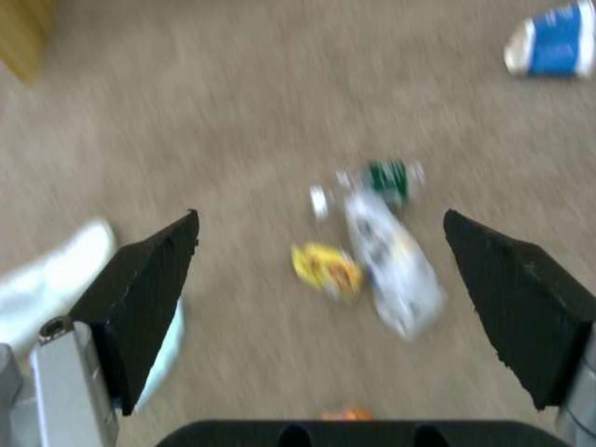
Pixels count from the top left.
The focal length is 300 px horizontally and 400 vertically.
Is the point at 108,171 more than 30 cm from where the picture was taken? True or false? true
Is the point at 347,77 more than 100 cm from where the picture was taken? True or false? false
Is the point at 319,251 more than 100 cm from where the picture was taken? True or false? false
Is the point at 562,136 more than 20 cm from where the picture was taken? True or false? true
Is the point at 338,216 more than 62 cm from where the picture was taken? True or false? false
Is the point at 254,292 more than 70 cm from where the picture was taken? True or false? false
